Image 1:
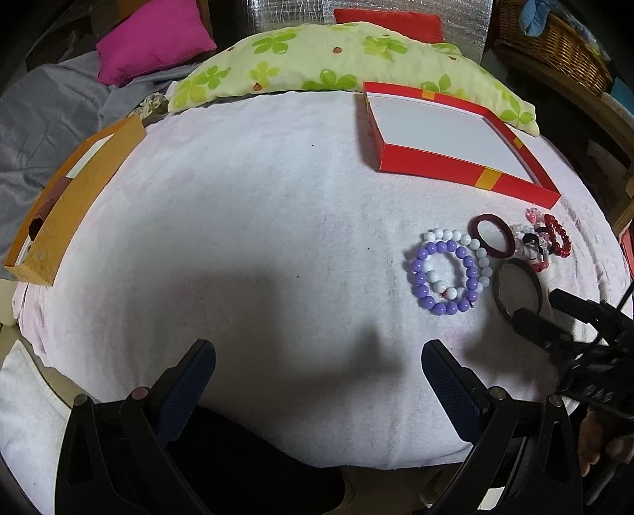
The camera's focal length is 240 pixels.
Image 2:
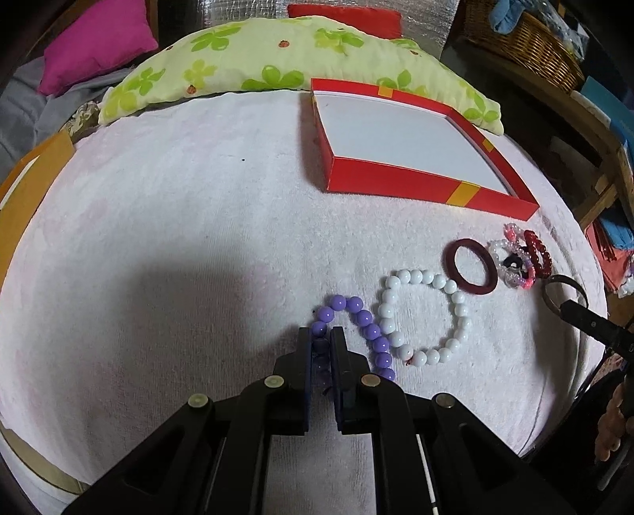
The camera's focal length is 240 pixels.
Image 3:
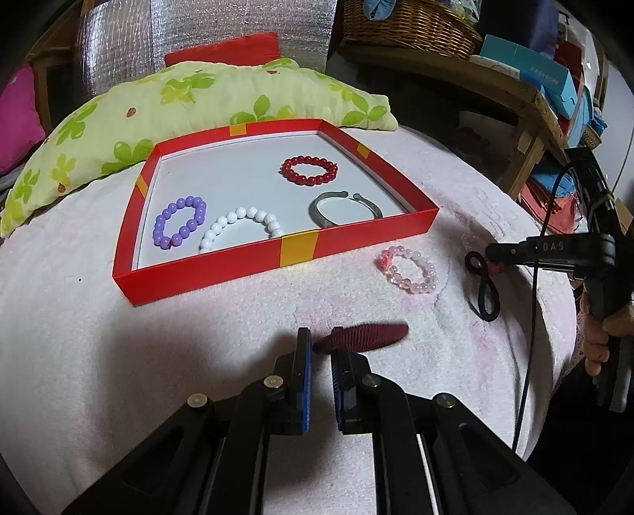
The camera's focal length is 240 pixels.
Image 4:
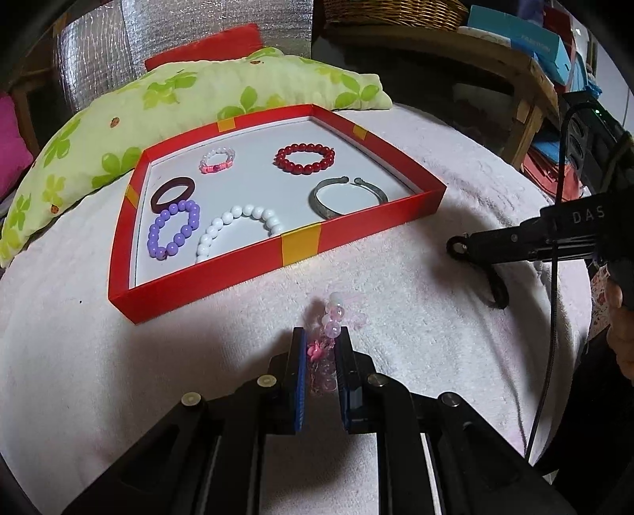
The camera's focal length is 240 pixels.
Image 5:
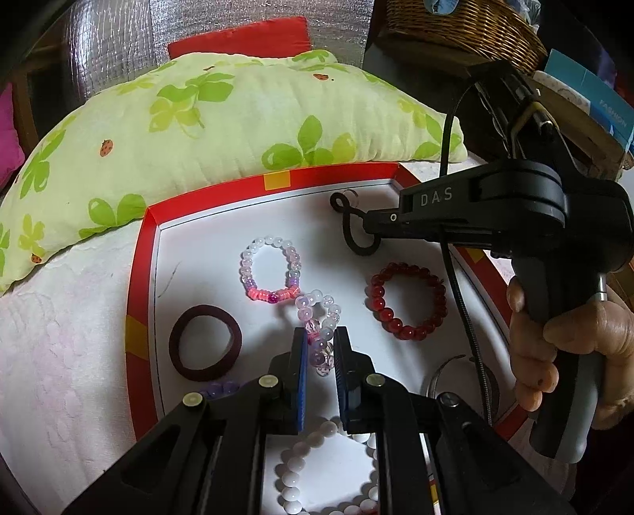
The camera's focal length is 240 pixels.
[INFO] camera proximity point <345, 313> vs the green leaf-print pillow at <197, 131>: point <345, 313>
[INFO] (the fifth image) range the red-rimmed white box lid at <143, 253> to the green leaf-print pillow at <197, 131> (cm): 13.1
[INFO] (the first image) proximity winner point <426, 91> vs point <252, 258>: point <252, 258>
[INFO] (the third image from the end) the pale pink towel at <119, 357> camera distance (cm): 11.1
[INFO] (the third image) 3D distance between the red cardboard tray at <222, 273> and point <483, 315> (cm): 19.8
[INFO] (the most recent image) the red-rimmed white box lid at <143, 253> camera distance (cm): 15.6
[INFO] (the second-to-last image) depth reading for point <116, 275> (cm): 12.2
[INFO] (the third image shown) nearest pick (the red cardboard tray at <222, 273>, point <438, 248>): red cardboard tray at <222, 273>
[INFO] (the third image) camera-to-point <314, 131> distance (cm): 35.1
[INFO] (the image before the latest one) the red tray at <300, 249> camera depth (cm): 15.2
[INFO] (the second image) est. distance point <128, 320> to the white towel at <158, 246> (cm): 5.6
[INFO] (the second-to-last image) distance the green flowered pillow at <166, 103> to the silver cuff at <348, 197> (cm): 32.9
